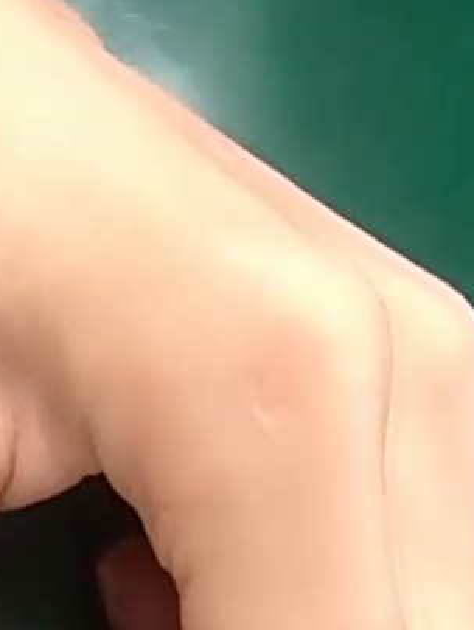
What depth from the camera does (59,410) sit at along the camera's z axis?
98mm

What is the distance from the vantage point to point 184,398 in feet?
0.286

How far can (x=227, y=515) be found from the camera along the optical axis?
8.5 centimetres

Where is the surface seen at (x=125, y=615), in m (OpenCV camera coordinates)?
(-0.015, 0.041, 0.133)

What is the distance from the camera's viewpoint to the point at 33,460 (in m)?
0.106

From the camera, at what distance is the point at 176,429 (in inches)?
3.44

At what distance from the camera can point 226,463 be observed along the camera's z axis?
85mm

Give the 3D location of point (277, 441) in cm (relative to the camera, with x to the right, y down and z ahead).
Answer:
(0.3, 1.1, 8.5)

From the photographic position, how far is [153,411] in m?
0.089

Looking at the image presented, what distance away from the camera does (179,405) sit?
0.286 feet

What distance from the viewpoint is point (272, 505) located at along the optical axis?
0.277 ft
